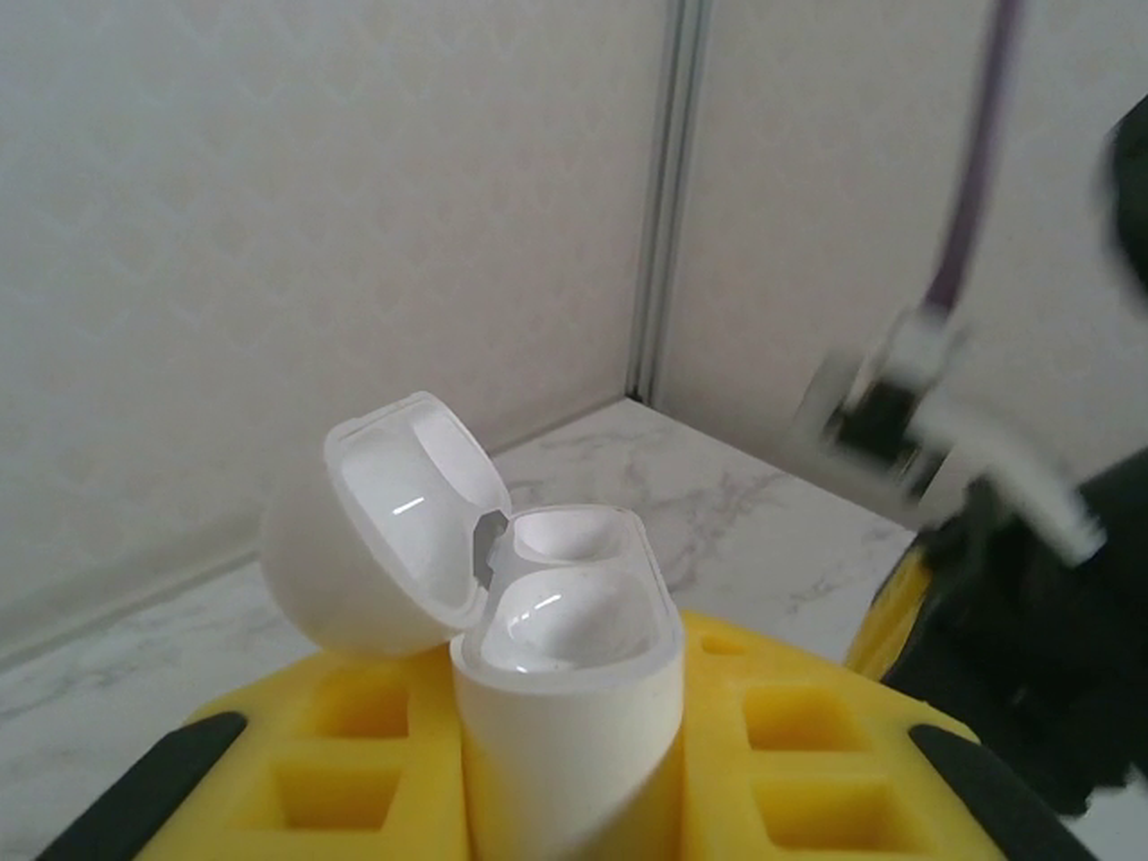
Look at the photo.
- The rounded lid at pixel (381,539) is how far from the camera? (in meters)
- It's 0.067 m away.
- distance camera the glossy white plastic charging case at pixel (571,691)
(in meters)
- The glossy white plastic charging case at pixel (571,691) sits about 0.056 m away.
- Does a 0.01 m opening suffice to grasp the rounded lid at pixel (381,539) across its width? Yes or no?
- no
